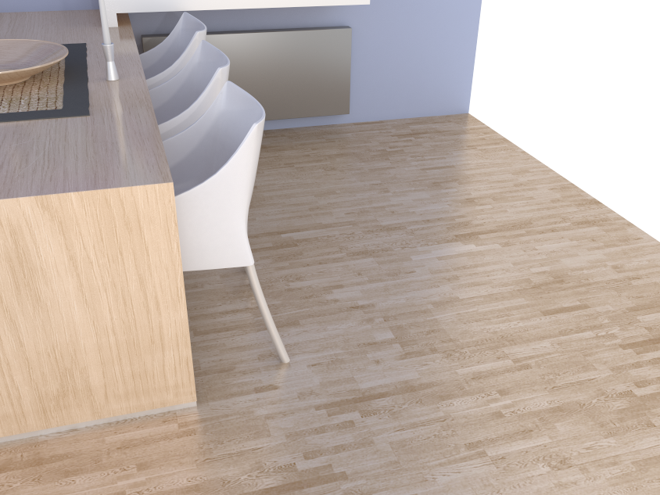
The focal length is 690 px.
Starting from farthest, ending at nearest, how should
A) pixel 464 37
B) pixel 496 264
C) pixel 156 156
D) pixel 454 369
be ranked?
pixel 464 37, pixel 496 264, pixel 454 369, pixel 156 156

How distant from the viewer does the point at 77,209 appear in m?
1.66

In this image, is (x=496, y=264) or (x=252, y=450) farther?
(x=496, y=264)

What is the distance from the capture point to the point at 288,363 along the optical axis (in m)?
2.23

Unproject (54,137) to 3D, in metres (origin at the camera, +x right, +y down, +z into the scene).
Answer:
(-0.77, -0.31, 1.96)

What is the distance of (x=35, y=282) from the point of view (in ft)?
5.65

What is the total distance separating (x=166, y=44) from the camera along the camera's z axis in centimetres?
326

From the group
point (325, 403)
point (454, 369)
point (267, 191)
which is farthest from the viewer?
point (267, 191)

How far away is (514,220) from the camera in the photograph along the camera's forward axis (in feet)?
10.4

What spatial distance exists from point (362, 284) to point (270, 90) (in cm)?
176

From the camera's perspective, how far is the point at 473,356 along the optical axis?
227cm

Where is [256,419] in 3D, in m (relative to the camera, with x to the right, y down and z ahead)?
(-0.21, 0.50, 2.00)

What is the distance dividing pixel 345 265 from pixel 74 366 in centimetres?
121

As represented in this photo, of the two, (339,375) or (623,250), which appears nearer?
(339,375)

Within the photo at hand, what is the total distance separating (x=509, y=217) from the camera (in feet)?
10.5

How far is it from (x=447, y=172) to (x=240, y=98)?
67.7 inches

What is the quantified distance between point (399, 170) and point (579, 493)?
2175mm

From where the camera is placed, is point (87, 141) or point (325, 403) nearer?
point (87, 141)

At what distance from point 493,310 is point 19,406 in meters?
1.59

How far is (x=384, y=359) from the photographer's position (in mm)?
2257

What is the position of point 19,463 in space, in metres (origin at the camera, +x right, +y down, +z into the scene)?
(-0.83, 0.58, 1.84)

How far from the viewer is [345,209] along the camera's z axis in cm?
324

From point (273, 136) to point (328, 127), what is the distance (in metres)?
0.37
